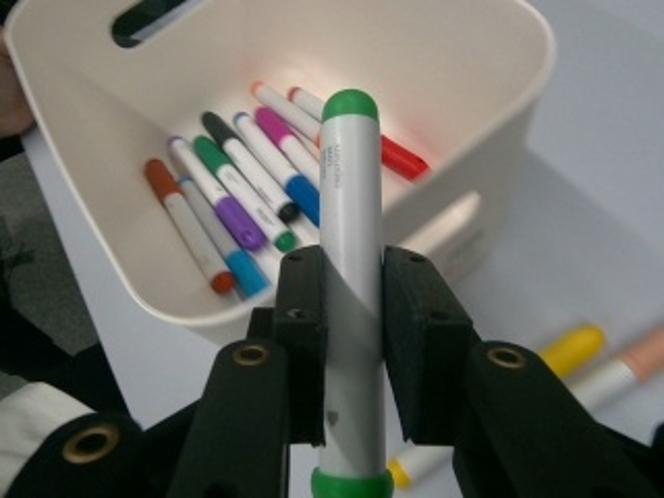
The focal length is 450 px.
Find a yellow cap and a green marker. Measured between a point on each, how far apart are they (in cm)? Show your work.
Yellow cap: at (567, 353), depth ≈ 23.3 cm
Green marker: at (216, 160), depth ≈ 33.9 cm
Gap across the image ≈ 23.6 cm
Depth gap = 33.9 − 23.3 = 10.6 cm
Straight-line distance = √(gap across the image² + depth gap²) = √(23.6² + 10.6²) = 25.9 cm
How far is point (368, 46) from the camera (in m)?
0.297
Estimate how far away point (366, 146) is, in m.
0.112
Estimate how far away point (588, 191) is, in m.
0.283
